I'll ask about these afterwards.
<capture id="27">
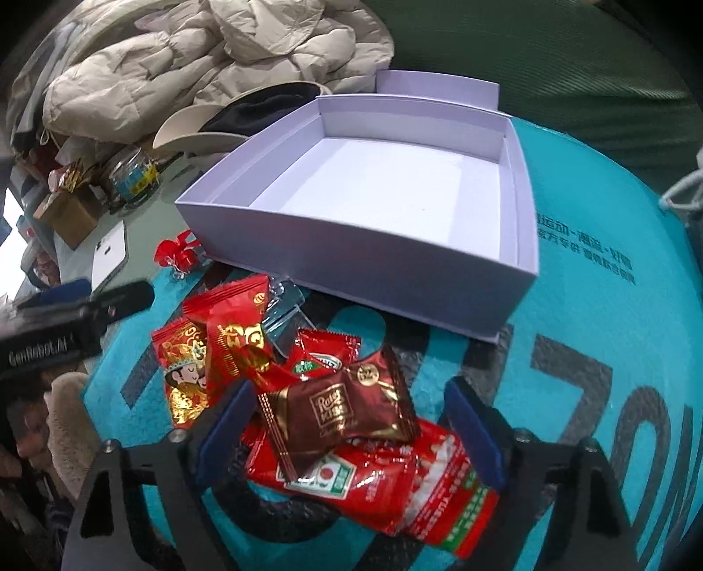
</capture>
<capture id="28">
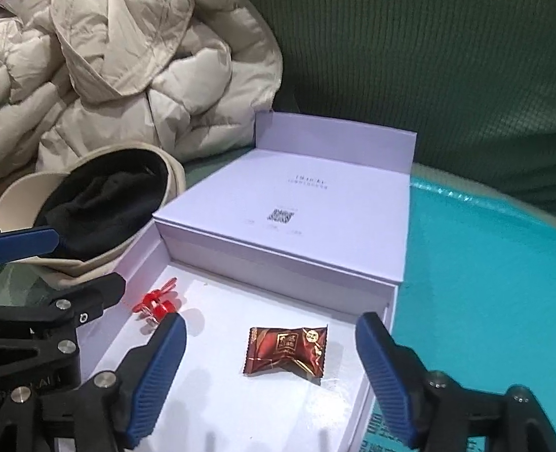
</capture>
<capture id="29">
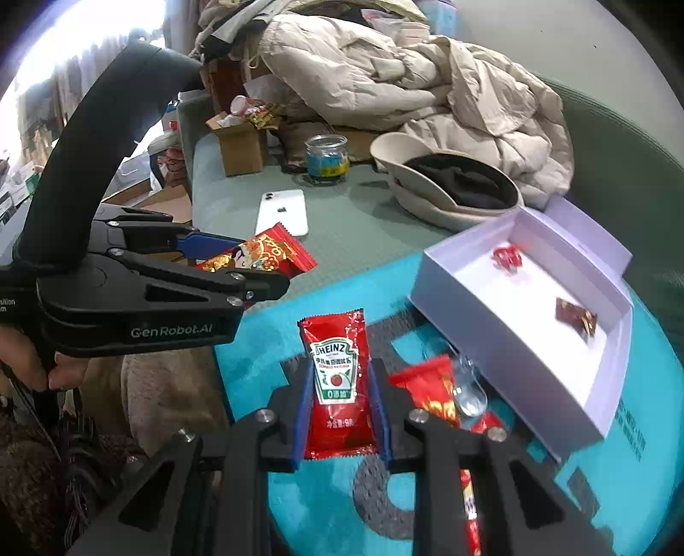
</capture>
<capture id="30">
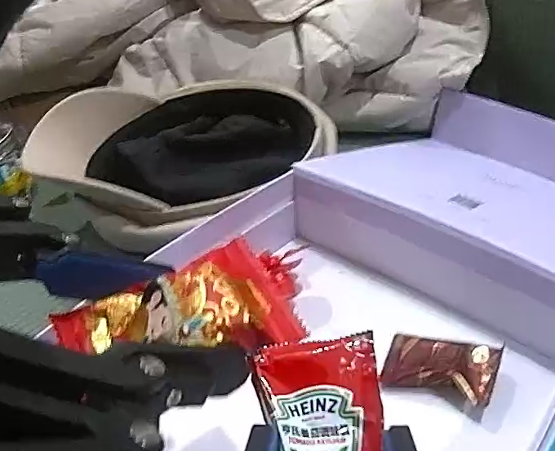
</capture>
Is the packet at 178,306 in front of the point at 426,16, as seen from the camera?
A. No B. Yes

B

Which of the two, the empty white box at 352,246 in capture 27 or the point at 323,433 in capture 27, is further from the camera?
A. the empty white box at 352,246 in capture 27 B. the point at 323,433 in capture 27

A

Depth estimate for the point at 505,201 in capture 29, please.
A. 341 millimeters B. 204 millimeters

A

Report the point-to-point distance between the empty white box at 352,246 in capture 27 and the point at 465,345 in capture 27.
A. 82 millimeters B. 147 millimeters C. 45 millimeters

A

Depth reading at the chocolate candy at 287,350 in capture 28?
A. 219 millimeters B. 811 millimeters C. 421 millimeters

A

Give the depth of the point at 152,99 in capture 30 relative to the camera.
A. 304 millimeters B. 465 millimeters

B

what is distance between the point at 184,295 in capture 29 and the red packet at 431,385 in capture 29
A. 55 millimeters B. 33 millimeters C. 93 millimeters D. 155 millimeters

D

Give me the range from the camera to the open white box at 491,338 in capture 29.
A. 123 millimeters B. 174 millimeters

B

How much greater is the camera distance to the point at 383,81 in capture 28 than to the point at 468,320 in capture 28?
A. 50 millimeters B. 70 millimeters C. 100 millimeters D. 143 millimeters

D

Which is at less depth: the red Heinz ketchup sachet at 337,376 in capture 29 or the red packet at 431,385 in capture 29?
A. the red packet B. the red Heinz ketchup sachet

B

